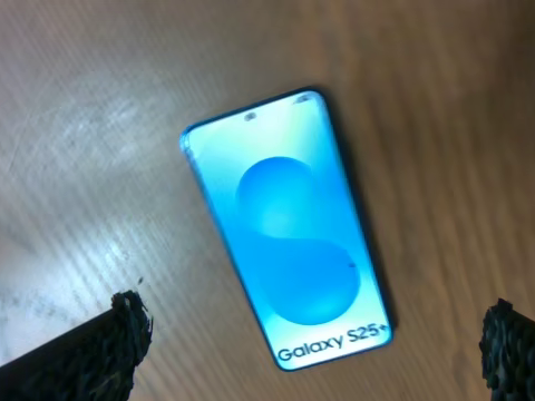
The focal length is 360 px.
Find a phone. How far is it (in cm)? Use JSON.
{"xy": [262, 154], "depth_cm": 18.6}
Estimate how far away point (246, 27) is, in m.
0.17
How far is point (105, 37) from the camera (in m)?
0.17
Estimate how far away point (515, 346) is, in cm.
8.4
